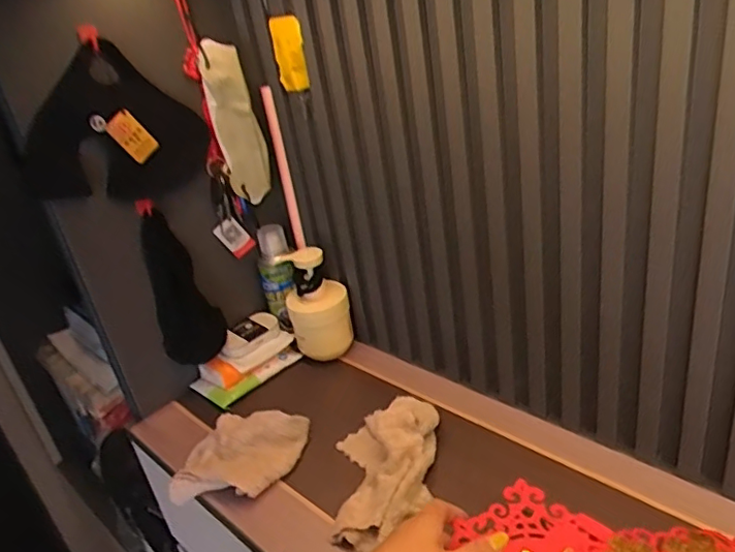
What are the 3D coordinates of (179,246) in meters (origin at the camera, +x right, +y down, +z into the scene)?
(-0.218, -0.034, 0.693)

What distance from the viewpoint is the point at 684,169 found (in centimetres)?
42.1

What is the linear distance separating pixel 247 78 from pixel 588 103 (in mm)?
391

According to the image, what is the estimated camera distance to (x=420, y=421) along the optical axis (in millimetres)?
596

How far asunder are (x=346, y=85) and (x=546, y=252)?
26.4cm

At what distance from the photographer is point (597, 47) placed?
0.427 m

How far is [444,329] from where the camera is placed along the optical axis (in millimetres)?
677

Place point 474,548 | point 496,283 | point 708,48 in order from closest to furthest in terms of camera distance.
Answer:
point 708,48
point 474,548
point 496,283

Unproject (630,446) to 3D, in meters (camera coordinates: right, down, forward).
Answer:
(0.245, 0.158, 0.558)

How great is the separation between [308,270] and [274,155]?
0.145 metres

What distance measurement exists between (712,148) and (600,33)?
0.110 meters

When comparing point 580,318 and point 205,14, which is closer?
point 580,318

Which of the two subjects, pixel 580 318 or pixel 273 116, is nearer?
pixel 580 318

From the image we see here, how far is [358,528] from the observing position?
1.720 ft

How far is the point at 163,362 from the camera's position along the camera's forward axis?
0.721 metres

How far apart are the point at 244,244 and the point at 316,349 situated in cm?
16.0

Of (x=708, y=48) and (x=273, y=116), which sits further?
(x=273, y=116)

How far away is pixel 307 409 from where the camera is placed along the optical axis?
2.421 feet

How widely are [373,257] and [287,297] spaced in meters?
0.126

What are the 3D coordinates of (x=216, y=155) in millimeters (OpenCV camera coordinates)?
(-178, -142, 707)

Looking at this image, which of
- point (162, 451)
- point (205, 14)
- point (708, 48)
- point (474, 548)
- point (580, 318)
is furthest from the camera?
point (162, 451)

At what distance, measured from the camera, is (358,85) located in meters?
0.601

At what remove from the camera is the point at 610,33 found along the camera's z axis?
41.7cm
